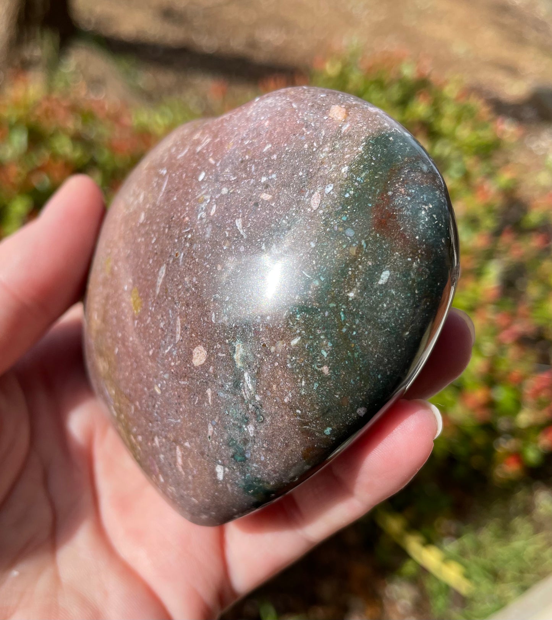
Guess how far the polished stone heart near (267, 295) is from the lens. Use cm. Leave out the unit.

15.9

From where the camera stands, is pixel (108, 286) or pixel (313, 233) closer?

pixel (313, 233)

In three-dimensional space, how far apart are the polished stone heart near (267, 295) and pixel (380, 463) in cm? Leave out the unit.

5.0

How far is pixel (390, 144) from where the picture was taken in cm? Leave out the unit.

16.0

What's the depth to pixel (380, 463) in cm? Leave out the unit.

17.7

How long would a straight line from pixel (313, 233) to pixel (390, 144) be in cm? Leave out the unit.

2.5

